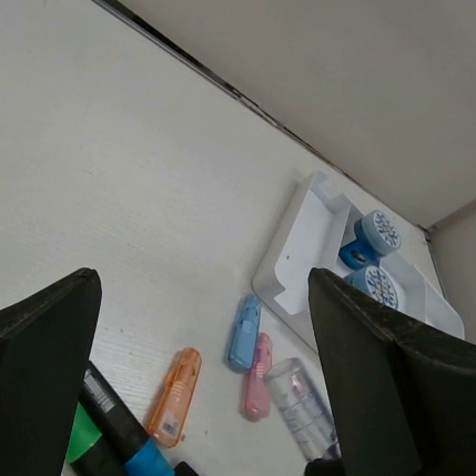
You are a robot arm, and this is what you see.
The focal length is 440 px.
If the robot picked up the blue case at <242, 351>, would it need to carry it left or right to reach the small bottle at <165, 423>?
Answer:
left
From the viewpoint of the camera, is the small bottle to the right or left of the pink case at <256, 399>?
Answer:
left
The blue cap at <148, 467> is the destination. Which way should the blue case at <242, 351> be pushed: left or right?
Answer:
left
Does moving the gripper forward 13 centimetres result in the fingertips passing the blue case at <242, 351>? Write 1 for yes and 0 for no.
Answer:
1
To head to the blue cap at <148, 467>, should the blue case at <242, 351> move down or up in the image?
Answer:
down
